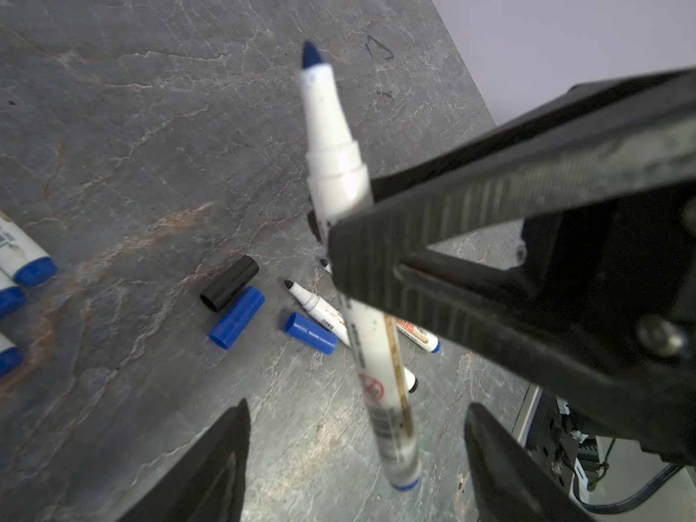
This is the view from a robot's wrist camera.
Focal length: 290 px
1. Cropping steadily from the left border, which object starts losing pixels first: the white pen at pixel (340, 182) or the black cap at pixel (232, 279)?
The black cap
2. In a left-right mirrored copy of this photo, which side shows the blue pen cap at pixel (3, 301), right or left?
Right
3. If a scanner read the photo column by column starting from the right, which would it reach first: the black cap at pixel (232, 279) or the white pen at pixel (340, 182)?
The white pen
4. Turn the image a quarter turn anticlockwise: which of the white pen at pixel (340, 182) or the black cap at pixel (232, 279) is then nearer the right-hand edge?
The black cap
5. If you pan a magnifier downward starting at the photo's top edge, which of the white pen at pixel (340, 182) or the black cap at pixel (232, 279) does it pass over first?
The white pen
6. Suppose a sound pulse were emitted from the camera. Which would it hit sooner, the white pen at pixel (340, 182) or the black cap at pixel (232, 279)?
The white pen
